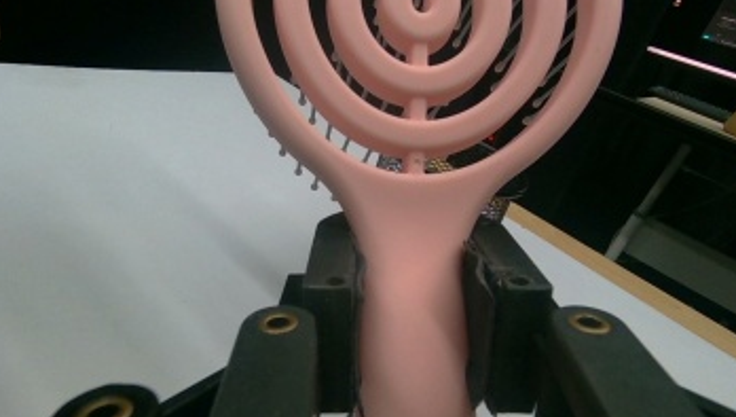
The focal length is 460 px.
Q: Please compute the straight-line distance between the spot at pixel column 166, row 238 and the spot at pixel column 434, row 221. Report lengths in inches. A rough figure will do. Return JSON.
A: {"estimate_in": 9}
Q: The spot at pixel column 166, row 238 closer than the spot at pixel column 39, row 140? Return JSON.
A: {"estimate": true}
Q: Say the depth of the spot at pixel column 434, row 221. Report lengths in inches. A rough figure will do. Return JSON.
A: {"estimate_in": 4}
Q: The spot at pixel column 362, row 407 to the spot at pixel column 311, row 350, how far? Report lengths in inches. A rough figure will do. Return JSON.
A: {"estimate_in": 1}
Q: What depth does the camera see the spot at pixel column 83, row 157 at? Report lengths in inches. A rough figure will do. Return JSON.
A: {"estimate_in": 13}
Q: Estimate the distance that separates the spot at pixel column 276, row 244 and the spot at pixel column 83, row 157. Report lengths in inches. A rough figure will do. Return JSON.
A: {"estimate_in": 6}
